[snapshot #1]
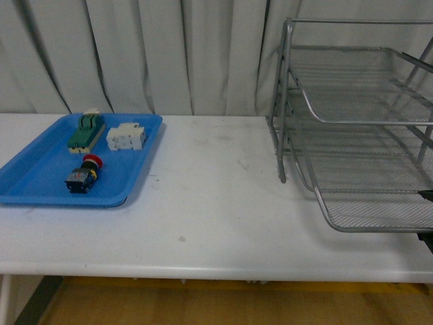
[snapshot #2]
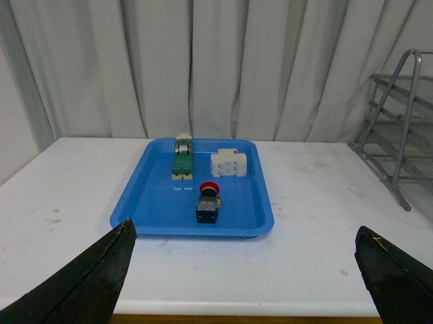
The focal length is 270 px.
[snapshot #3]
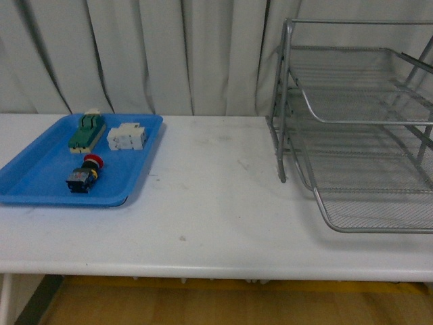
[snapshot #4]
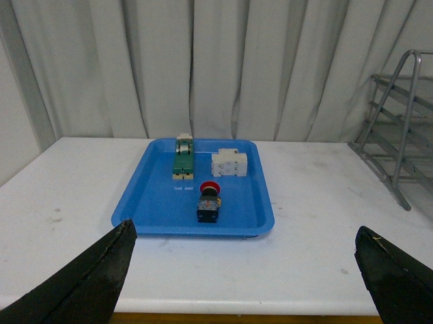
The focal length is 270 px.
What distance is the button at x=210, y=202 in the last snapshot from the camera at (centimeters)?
47.0 cm
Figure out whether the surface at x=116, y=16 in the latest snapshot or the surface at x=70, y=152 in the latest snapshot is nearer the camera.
the surface at x=116, y=16 in the latest snapshot
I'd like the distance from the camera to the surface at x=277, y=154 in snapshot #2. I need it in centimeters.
68.7 cm
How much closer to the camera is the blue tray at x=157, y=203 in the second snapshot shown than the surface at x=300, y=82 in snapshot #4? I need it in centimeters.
13.6 cm
